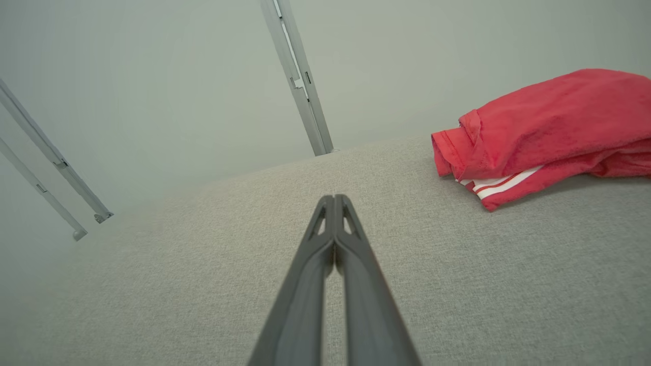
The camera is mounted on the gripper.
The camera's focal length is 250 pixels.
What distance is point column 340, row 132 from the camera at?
roughly 83.8 cm

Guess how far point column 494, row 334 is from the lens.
roughly 17.4 cm

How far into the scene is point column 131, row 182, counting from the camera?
roughly 100.1 cm

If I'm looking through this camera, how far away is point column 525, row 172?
roughly 25.9 cm

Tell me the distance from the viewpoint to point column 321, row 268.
roughly 7.3 cm

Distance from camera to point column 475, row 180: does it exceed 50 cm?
no

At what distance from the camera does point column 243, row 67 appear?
roughly 75.0 cm

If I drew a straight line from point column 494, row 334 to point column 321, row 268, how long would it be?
roughly 18.1 cm

